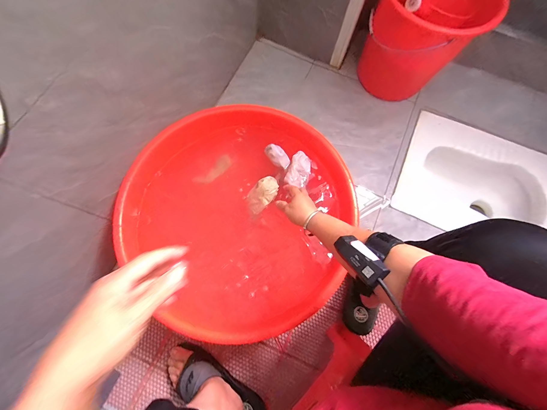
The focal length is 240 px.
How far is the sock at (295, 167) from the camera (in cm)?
62.0
